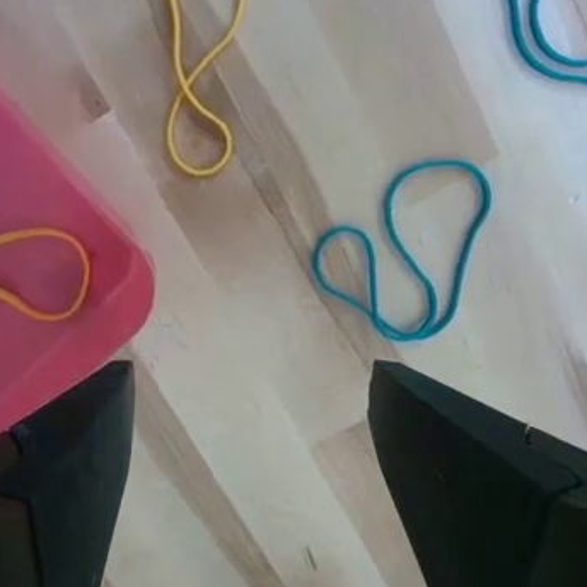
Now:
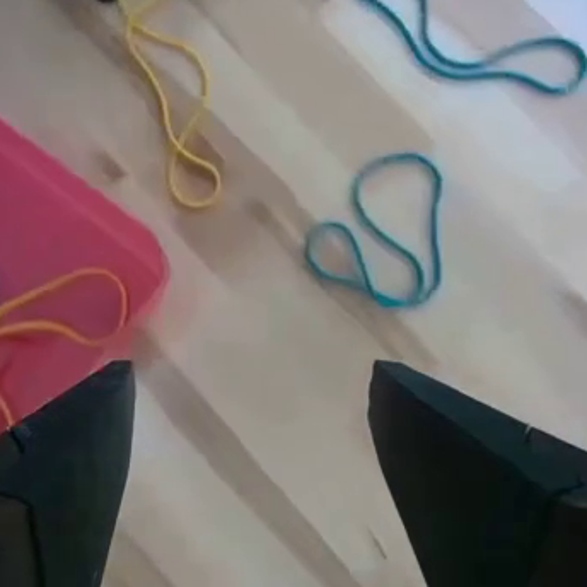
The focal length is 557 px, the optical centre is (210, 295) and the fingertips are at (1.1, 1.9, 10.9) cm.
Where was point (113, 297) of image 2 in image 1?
[74, 268]
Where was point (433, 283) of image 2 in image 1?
[442, 320]
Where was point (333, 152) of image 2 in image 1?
[376, 139]
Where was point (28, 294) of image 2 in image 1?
out of view
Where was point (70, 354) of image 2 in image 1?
[16, 327]
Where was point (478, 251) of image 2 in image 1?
[501, 293]
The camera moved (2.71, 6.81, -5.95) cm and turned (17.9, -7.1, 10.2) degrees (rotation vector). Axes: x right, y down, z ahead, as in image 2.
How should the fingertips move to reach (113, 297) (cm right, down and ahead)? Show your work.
In image 1: (74, 268)
Lens distortion: small
Without the rotation = (74, 268) rotated by (-17.9, 7.1, -10.2) degrees = (155, 463)
Shift in y = 463 - 297 = 166 px
Pixels from centre = 463 - 295 = 168 px
Depth = (focal length × move down - pixels from centre × move ahead) / shift = (557 × 6.81 - 168 × (-5.95)) / 166 = (3793.17 - (-999.6)) / 166 = 4792.77 / 166 = 28.9 cm
Right of the camera = (x - centre x) × depth / focal length = (113 - 210) × 28.9 / 557 = -5.0 cm
Down from the camera = (y - centre y) × depth / focal length = (297 - 295) × 28.9 / 557 = 0.1 cm
Offset = (right, down, depth) - fingertips = (-5.0, 0.1, 28.9) - (1.1, 1.9, 10.9) = (-6.1, -1.8, 18.0) cm
Would closing now pinch that exact spot? no
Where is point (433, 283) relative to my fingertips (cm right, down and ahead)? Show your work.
In image 1: (442, 320)
Lens distortion: small
Without the rotation = (442, 320) rotated by (-17.9, 7.1, -10.2) degrees = (561, 455)
Shift in y = 455 - 283 = 172 px
Pixels from centre = 455 - 295 = 160 px
Depth = (focal length × move down - pixels from centre × move ahead) / shift = (557 × 6.81 - 160 × (-5.95)) / 172 = (3793.17 - (-952)) / 172 = 4745.17 / 172 = 27.6 cm
Right of the camera = (x - centre x) × depth / focal length = (433 - 210) × 27.6 / 557 = 11.0 cm
Down from the camera = (y - centre y) × depth / focal length = (283 - 295) × 27.6 / 557 = -0.6 cm
Offset = (right, down, depth) - fingertips = (11.0, -0.6, 27.6) - (1.1, 1.9, 10.9) = (9.9, -2.5, 16.7) cm
Would closing now pinch that exact spot? no
